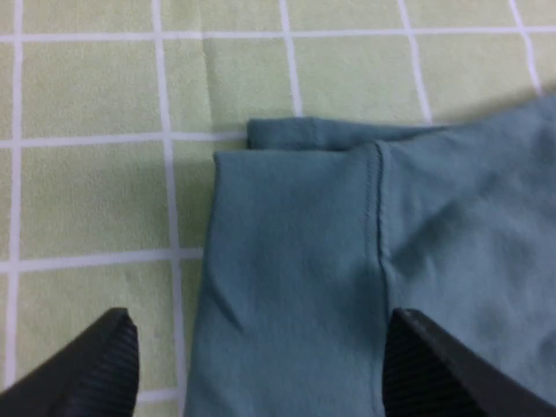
Operator: From where this photo was taken, how far away is point [516, 30], in cm?
Robot: 22.0 centimetres
Operator: From point [516, 30], how far is point [273, 40], in cm?
Robot: 10.1 centimetres
Operator: Which one is deeper in the image, point [517, 187] or point [271, 391]?
Robot: point [517, 187]
Operator: Which one is more in the foreground, point [442, 57] or point [431, 340]?
Robot: point [431, 340]
